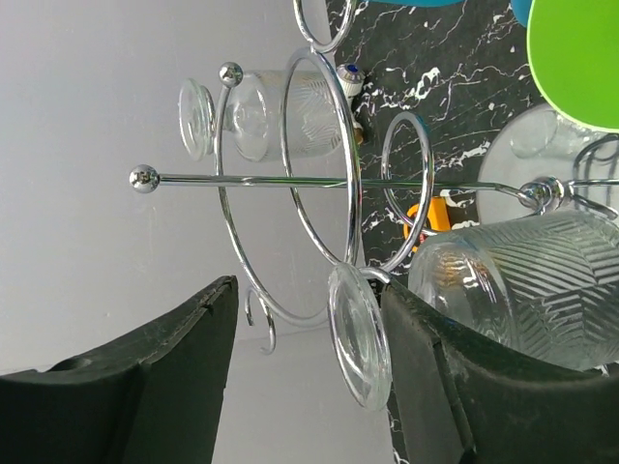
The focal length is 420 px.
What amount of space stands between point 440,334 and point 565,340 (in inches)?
3.54

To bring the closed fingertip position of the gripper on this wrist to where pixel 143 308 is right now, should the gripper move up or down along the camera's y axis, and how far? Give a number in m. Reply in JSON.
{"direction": "down", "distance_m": 0.069}

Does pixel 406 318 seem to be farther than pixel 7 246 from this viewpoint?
No

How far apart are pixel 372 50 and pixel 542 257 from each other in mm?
457

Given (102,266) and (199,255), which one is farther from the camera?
(199,255)

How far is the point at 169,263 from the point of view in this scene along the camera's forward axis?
49.8 centimetres

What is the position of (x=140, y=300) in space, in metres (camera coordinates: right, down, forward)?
(-0.193, 0.078, 0.479)

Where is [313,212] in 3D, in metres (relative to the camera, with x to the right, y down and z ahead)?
(0.006, -0.027, 0.583)

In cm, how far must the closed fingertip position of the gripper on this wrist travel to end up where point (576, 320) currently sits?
9.9

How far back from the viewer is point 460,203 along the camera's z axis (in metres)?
0.42

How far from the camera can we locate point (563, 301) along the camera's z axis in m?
0.15

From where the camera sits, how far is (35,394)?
0.04 m

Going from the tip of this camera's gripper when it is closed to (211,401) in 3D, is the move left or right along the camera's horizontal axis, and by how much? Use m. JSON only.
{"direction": "left", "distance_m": 0.026}

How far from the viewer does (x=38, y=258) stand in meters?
0.45

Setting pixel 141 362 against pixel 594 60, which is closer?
pixel 141 362

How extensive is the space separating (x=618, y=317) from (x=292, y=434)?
447 millimetres

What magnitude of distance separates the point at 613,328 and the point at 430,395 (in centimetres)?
10.9

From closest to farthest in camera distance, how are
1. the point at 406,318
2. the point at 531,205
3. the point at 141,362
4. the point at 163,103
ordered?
1. the point at 141,362
2. the point at 406,318
3. the point at 531,205
4. the point at 163,103

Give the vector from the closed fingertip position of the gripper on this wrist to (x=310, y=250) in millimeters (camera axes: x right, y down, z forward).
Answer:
(3, 7, 420)

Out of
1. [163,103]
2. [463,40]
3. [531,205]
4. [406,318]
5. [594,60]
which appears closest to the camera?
[406,318]

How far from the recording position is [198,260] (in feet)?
1.68

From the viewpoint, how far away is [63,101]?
0.49m

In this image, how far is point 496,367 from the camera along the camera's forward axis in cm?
7.1

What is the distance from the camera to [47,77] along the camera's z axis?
1.593 ft

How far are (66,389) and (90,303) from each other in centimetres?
46.7

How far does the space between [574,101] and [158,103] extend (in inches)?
19.16

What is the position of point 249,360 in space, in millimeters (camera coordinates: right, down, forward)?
(-74, 157, 512)
